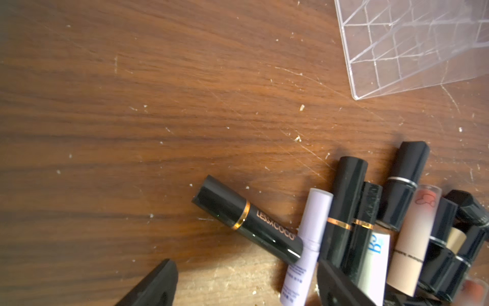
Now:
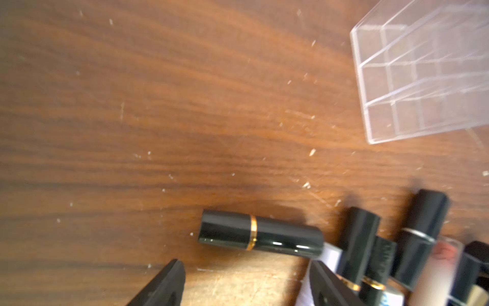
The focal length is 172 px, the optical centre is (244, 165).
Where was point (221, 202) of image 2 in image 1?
[218, 154]
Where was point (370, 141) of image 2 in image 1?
[354, 97]
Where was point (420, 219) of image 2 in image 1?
[404, 167]
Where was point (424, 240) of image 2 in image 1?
[408, 185]
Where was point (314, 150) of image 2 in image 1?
[303, 105]
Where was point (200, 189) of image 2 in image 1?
[197, 141]
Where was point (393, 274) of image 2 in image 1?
[380, 218]
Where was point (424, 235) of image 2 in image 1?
[407, 180]
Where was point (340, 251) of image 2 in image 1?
[331, 195]
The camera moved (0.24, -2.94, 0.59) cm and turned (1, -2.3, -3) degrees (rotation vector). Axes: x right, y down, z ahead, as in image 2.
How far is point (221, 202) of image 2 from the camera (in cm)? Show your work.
Match in image 1: (218, 154)
Lens distortion: small
Corrected for the turn = (218, 154) rotated by (-1, 2.3, 3) degrees = (226, 156)
Parallax in y = 156 - 202 = -46 px
Pixels from centre = 156 - 165 = -9 px
Depth = (focal length · move down - pixels from centre · move ahead) / parallax = (172 · (-2.94) - (-9) · 0.59) / (-46) = (-505.68 - (-5.31)) / (-46) = -500.37 / (-46) = 10.9 cm
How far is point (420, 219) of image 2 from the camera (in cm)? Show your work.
Match in image 1: (404, 167)
Lens distortion: small
Corrected for the turn = (404, 167) rotated by (-1, 2.3, 3) degrees = (417, 179)
Parallax in y = 179 - 219 = -40 px
Pixels from centre = 179 - 165 = 14 px
Depth = (focal length · move down - pixels from centre · move ahead) / parallax = (172 · (-2.94) - 14 · 0.59) / (-40) = (-505.68 - 8.26) / (-40) = -513.94 / (-40) = 12.8 cm
